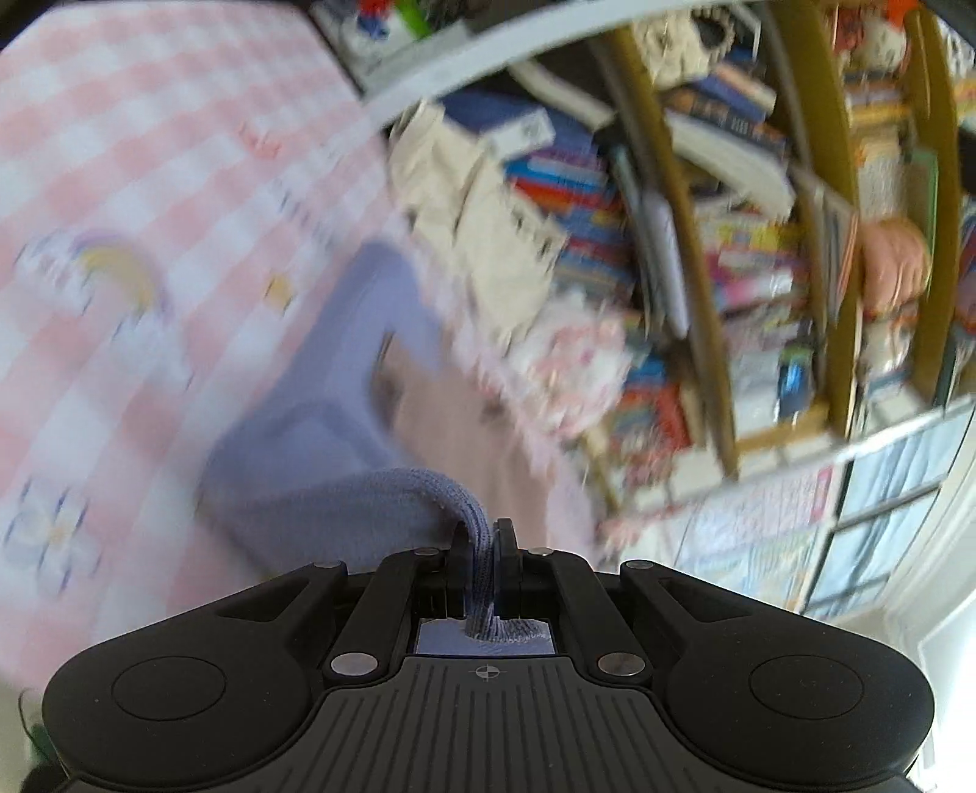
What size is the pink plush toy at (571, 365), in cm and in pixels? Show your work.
Physical size ~ 17.7 cm
Opposite edges: (541, 403), (615, 310)
Size in pixels = sqrt((615 - 541)**2 + (403 - 310)**2) = 119 px
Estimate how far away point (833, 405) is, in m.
0.800
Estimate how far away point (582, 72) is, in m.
0.489
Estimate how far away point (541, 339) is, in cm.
61.8
